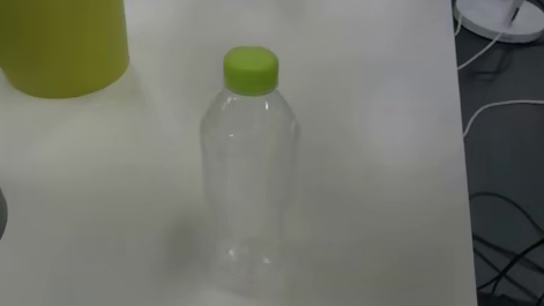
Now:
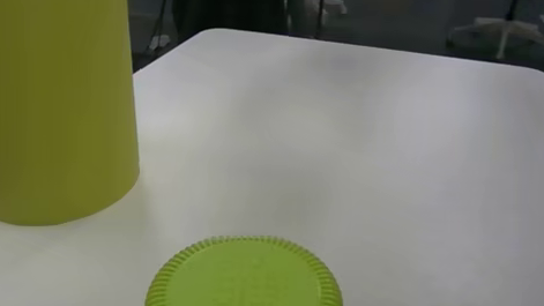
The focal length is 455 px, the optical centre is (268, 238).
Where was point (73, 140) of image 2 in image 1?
[86, 30]
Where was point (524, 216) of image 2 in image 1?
[406, 77]
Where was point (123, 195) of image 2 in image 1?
[119, 75]
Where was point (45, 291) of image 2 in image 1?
[84, 139]
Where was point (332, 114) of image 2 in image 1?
[270, 6]
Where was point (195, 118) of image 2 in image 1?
[160, 12]
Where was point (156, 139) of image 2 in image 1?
[132, 31]
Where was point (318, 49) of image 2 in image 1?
out of view
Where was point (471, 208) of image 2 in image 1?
[371, 73]
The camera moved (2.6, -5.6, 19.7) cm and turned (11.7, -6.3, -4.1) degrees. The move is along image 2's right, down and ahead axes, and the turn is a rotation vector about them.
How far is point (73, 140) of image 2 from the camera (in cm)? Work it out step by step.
Same point in image 1: (86, 30)
Lens distortion: small
Corrected for the turn = (86, 30) rotated by (-11.7, 6.3, 4.1) degrees = (162, 130)
Shift in x = 162 - 73 = 89 px
Pixels from centre = 162 - 268 = -106 px
Depth = (focal length * move right - pixels from centre * move ahead) / shift = (455 * 2.6 - (-106) * 19.7) / 89 = (1183 - (-2088.2)) / 89 = 3271.2 / 89 = 36.8 cm
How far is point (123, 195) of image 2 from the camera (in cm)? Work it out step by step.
Same point in image 1: (119, 75)
Lens distortion: small
Corrected for the turn = (119, 75) rotated by (-11.7, 6.3, 4.1) degrees = (187, 169)
Shift in x = 187 - 123 = 64 px
Pixels from centre = 187 - 268 = -81 px
Depth = (focal length * move right - pixels from centre * move ahead) / shift = (455 * 2.6 - (-81) * 19.7) / 64 = (1183 - (-1595.7)) / 64 = 2778.7 / 64 = 43.4 cm
